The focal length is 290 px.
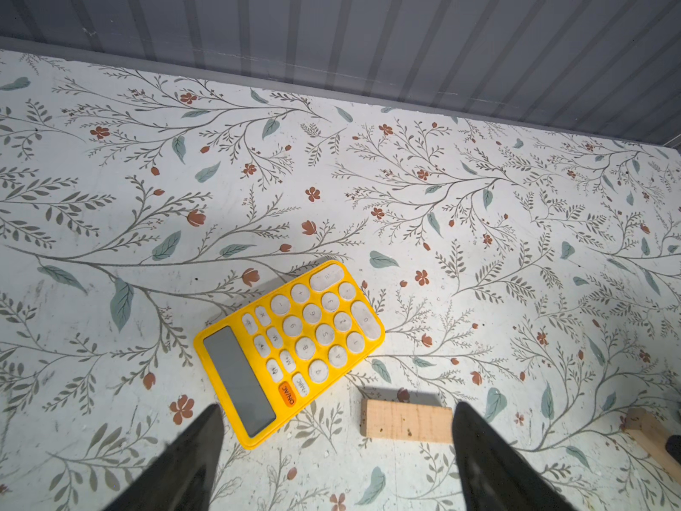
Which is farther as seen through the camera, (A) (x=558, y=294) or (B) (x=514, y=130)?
(B) (x=514, y=130)

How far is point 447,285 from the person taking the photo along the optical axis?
306 mm

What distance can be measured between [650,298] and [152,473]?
539mm

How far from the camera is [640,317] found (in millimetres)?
355

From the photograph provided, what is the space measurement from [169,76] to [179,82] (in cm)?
1.4

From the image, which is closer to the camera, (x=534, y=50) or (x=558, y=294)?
(x=558, y=294)

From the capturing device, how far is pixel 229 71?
0.381m

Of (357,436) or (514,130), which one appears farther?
(514,130)

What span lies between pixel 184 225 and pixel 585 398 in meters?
0.422

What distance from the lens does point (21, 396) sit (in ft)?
0.620

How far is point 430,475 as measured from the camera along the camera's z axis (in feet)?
0.759

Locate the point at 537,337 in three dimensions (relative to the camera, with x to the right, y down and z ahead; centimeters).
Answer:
(20.9, 8.2, 30.7)

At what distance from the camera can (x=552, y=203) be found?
15.92 inches

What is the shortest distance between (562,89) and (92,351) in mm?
660

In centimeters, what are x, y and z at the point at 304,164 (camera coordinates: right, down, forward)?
(-4.1, -9.6, 32.4)

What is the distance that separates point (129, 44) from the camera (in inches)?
13.50

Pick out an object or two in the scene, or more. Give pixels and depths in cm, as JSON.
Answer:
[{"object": "yellow calculator", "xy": [288, 349], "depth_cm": 22.8}, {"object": "tan bar", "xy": [406, 420], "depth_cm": 22.9}]

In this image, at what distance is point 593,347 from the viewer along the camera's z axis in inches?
12.58
